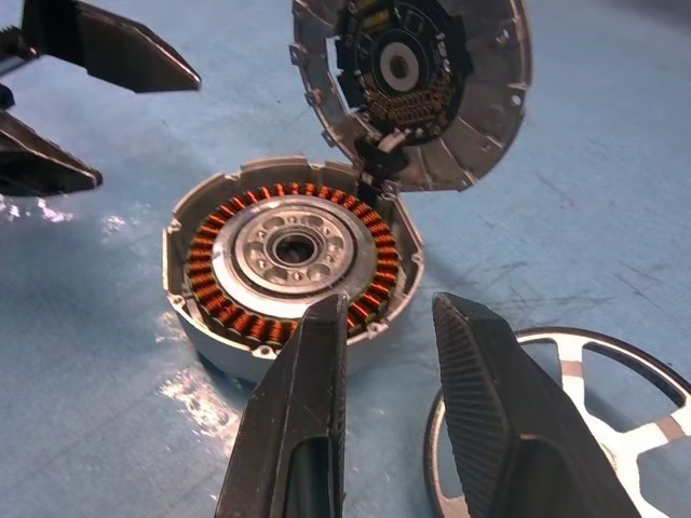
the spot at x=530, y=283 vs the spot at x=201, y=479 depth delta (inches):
2.3
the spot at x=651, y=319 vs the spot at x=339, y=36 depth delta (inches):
1.5
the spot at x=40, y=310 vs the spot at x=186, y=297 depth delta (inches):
1.2
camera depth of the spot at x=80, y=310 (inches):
7.1
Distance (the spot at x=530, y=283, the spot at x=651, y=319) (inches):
2.2
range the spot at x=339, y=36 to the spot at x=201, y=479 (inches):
6.4
